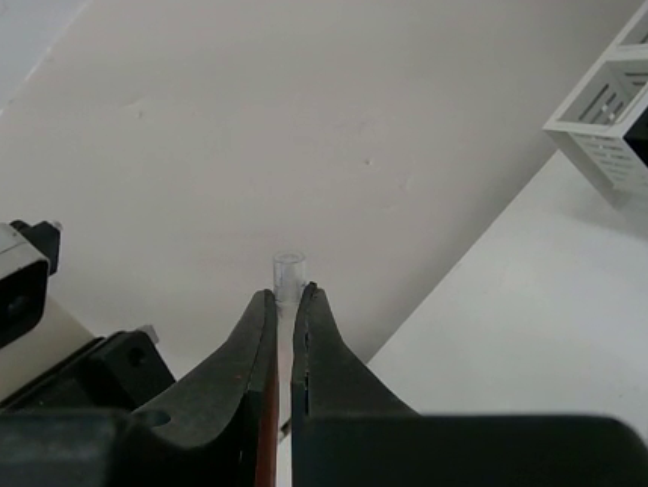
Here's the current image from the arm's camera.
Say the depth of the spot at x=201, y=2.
roughly 0.681 meters
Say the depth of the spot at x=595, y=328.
roughly 0.549 meters
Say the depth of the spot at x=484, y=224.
roughly 0.821 meters
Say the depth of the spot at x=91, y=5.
roughly 0.664 meters
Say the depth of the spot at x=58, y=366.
roughly 0.230 meters
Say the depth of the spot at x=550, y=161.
roughly 0.768 meters
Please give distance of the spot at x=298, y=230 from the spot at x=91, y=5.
roughly 0.362 meters
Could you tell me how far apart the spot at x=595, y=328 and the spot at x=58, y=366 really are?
roughly 0.476 meters
